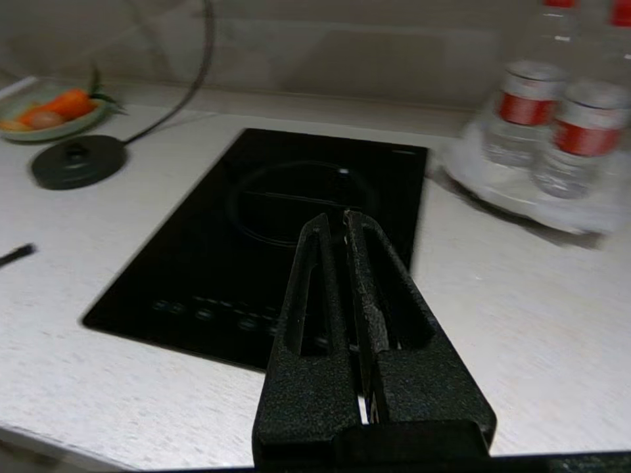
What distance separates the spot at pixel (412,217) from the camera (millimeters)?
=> Roughly 519 millimeters.
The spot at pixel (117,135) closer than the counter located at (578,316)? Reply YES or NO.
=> NO
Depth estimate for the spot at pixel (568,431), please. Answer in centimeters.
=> About 32.6 centimeters from the camera.
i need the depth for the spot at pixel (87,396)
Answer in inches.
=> Its depth is about 14.0 inches.
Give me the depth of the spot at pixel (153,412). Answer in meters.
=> Estimated at 0.344 meters.
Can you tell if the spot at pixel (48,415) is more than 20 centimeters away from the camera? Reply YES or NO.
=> YES
